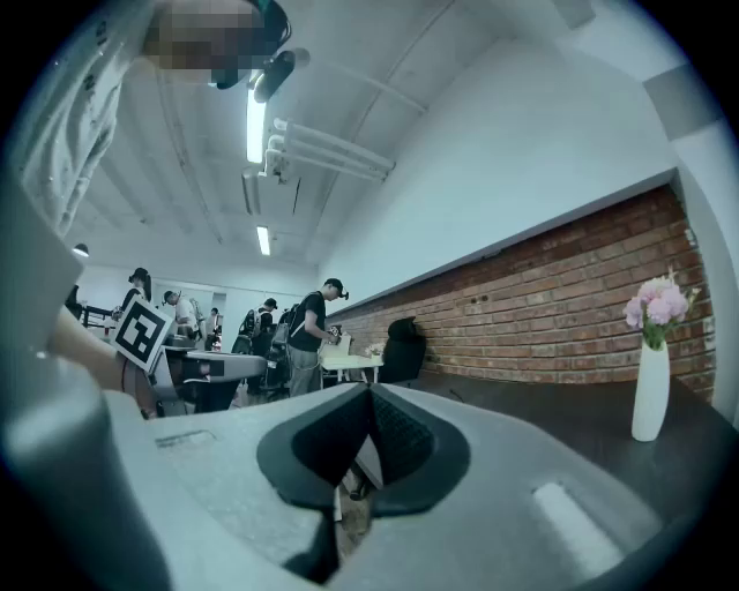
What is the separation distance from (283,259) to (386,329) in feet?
12.69

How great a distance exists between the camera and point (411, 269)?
1.29 m

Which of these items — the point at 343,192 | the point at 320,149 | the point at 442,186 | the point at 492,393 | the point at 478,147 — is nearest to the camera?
the point at 492,393

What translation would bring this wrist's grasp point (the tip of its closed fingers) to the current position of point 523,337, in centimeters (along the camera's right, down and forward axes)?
(73.4, 15.1, 55.4)

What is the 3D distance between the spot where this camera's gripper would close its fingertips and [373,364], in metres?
1.59

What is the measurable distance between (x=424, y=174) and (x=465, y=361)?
141.6 cm

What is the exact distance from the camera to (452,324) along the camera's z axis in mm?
1059

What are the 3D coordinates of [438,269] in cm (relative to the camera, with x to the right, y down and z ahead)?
(43.8, -16.6, 108.8)

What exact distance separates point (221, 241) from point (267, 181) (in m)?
3.15

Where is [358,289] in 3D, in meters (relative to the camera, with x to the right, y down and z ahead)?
(-0.159, -0.072, 2.144)

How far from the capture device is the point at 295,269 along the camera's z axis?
14.620 feet

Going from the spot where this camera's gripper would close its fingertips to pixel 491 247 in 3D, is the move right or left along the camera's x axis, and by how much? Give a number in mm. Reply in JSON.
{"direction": "right", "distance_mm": 622}

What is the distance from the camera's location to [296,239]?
11.927 ft

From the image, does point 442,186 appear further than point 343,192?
No

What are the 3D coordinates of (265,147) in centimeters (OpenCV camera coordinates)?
(-112.0, -155.9, 132.6)

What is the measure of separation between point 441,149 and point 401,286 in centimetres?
116.2

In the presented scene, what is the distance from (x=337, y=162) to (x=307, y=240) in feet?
7.47

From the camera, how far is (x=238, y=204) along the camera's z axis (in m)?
2.56

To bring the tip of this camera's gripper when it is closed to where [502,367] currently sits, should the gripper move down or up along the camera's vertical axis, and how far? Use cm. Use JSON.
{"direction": "down", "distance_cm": 31.8}

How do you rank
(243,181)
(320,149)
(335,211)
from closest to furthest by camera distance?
(320,149)
(243,181)
(335,211)

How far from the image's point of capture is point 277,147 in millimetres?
1370

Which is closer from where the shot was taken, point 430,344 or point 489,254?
point 489,254

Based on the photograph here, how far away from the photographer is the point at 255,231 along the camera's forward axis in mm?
3371

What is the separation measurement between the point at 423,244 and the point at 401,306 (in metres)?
0.62

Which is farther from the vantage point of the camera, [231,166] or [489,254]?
[231,166]

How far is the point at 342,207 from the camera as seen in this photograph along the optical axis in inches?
108.06

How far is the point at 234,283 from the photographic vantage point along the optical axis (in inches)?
147.18
